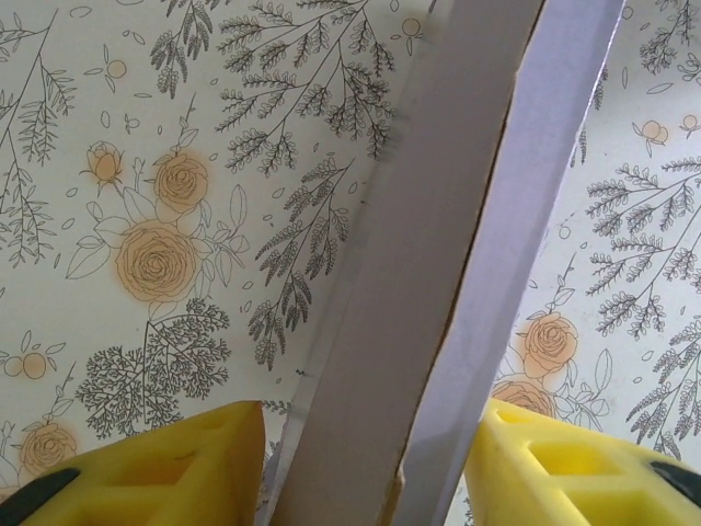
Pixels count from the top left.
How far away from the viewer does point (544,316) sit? 21.3 centimetres
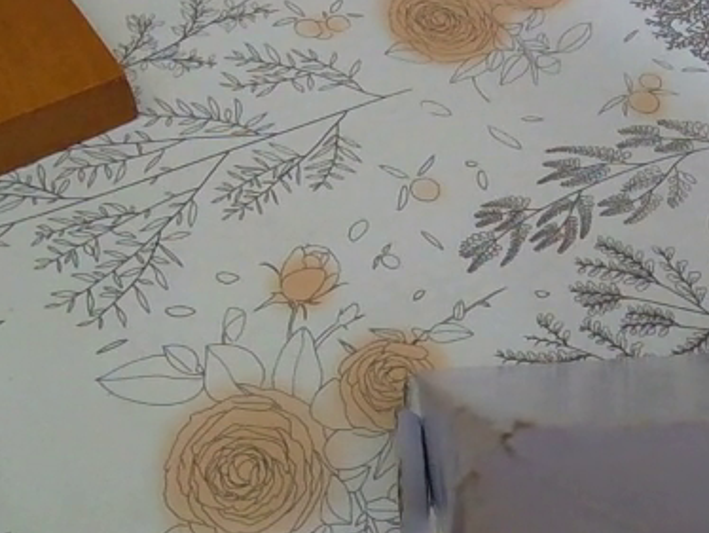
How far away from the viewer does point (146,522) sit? 17.6 centimetres
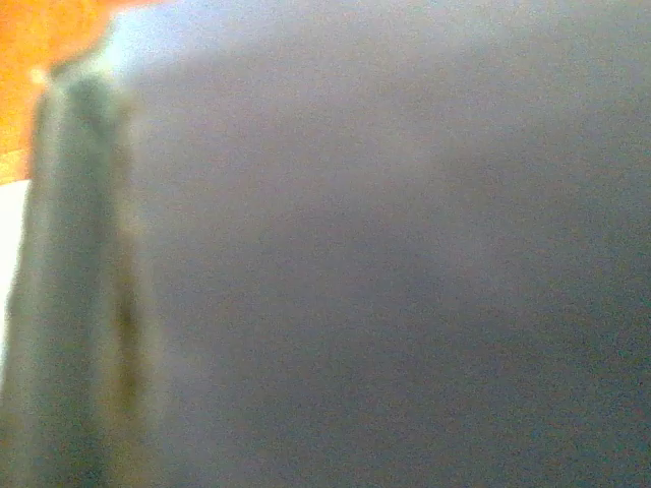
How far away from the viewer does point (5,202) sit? 17.5 centimetres
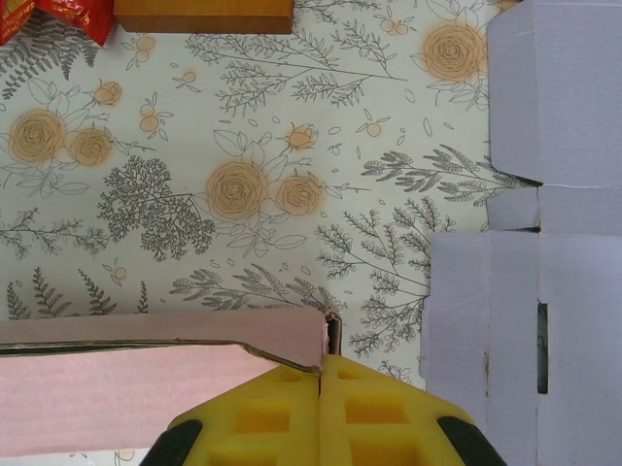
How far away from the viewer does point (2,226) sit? 25.1 centimetres
